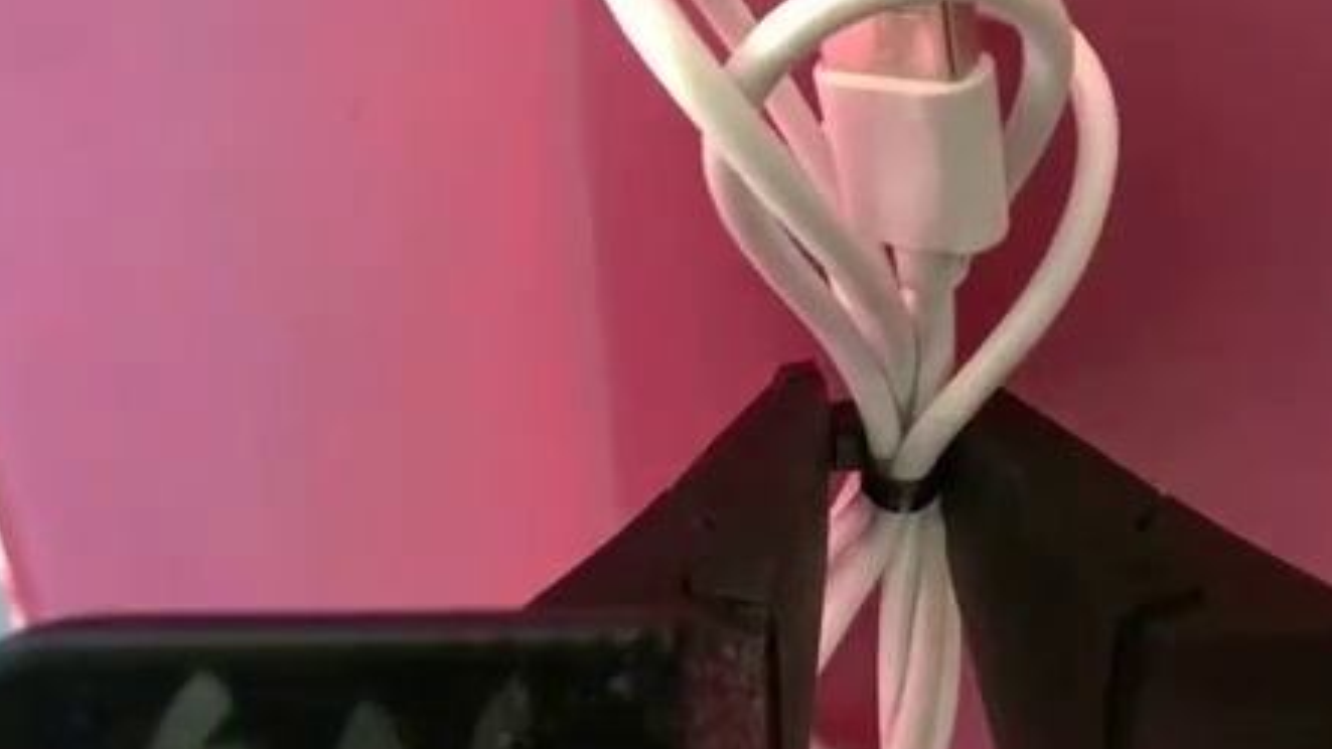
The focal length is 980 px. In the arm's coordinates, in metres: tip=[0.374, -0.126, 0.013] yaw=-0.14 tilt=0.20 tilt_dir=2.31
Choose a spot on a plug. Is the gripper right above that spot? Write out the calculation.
Plug: at (913, 43)
Going straight down, the gripper lands at: (887, 409)
Gap right in the image ≈ 0.003 m
Gap up in the image ≈ 0.041 m
Image right, in the arm's axes = (cos(yaw), sin(yaw)) = (cos(-0.14), sin(-0.14)) = (0.990, -0.140)
Image up, in the arm's axes = (-sin(yaw), cos(yaw)) = (0.140, 0.990)
Move = gap right × image right + gap up × image up = 0.003 × (0.990, -0.140) + 0.041 × (0.140, 0.990) = (0.009, 0.040) m
New position = tip + move = (0.374, -0.126) + (0.009, 0.040) = (0.383, -0.086) m
Distance to move = √(0.009² + 0.040²) = 0.041 m
Lined up (within 0.02 m)? 0.041 ≥ 0.02, so no
